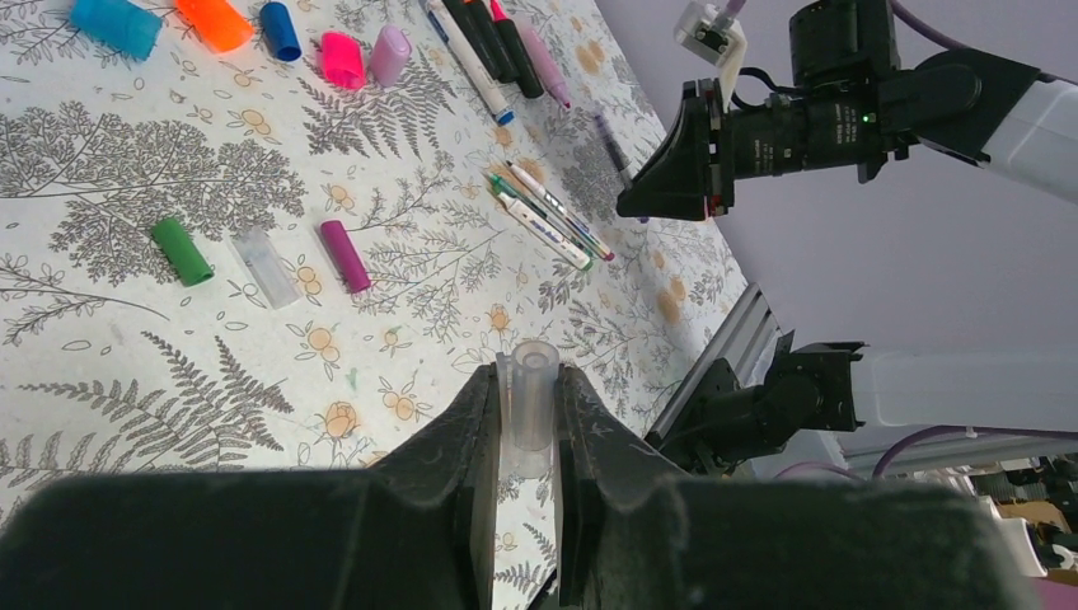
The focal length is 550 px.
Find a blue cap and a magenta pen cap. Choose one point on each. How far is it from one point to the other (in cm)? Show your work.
Blue cap: at (279, 31), depth ≈ 32.5 cm
Magenta pen cap: at (342, 54), depth ≈ 35.1 cm
Difference across the image ≈ 2.9 cm
Depth difference = 35.1 - 32.5 = 2.6 cm
Distance = sqrt(difference across the image^2 + depth difference^2) = sqrt(2.9^2 + 2.6^2) = 3.9 cm
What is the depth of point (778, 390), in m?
0.441
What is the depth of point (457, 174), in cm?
40.9
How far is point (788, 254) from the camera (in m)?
0.737
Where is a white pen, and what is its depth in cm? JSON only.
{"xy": [537, 225], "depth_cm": 44.5}
